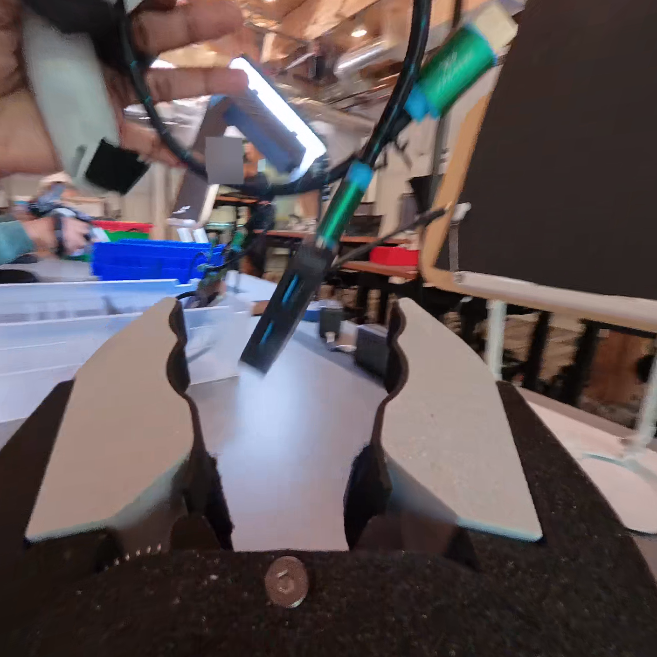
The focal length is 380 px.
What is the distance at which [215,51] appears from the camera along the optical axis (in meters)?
4.39

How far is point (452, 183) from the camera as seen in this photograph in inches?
18.53

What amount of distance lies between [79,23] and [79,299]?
47.4cm

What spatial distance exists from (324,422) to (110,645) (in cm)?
37.6

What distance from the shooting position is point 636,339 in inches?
89.11

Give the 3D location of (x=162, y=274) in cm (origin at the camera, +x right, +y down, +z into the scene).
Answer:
(-39.7, -12.7, 84.2)

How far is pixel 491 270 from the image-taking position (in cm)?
41.5

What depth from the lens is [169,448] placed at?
0.229ft

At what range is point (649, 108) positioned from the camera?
0.34m

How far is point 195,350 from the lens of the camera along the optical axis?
1.463 feet

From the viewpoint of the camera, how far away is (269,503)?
284 mm

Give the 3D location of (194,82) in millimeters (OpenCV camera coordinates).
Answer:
(-73, -129, 189)

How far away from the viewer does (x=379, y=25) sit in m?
4.25

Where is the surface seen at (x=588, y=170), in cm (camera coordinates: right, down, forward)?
(23.2, -14.5, 36.7)
